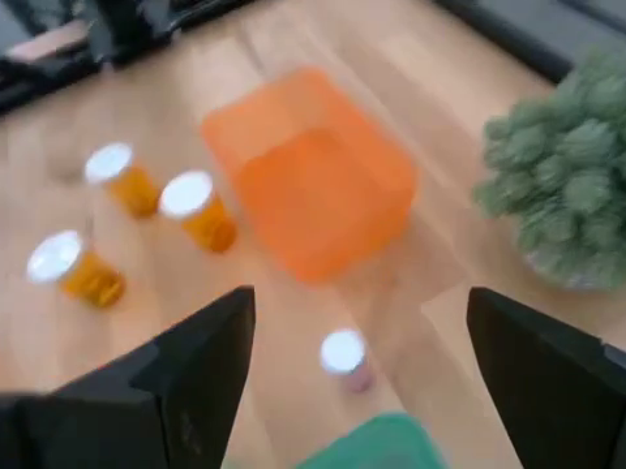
(1) How far in front of the end effector tip, along its axis, is the narrow bottle @ [339, 353] (cm)? Roughly is fine.
Solution: approximately 12 centimeters
(2) Tell me the along-axis distance from the gripper's tips to the orange bin @ [308, 170]. In cm, please. Roughly is fine.
Solution: approximately 33 centimeters
(3) how far sideways is the orange bin @ [308, 170] from the tool tip
In cm, please. Roughly is fine.
Solution: 3 centimeters left
(4) To point the jaws dead-on at the narrow bottle @ [339, 353], how much should they move horizontally and vertically in the end effector's frame (cm)? Roughly is fine.
Solution: 0 centimeters left, 10 centimeters down
